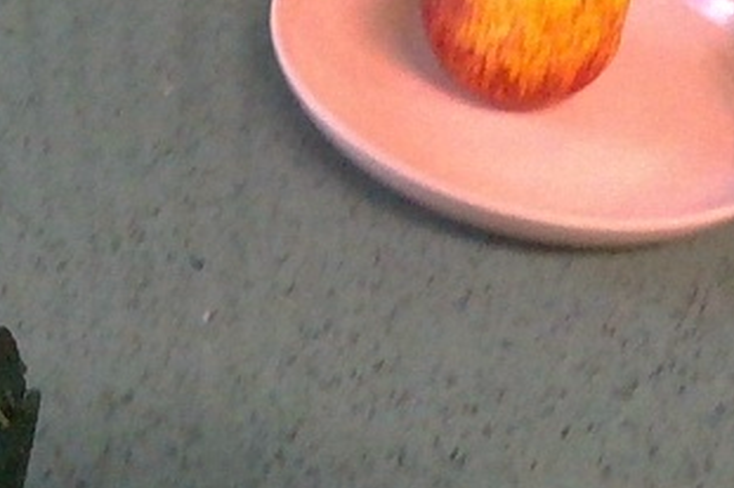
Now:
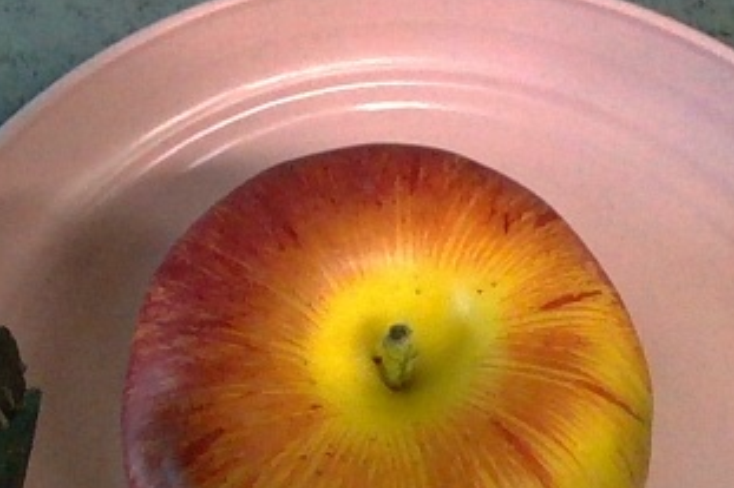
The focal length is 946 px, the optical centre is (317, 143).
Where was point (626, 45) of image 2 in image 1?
out of view
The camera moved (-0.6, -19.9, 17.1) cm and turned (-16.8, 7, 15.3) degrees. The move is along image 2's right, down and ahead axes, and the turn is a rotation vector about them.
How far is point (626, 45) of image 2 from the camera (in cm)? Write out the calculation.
Same point in image 1: out of view, so can't triangulate
Depth ≈ 19.1 cm
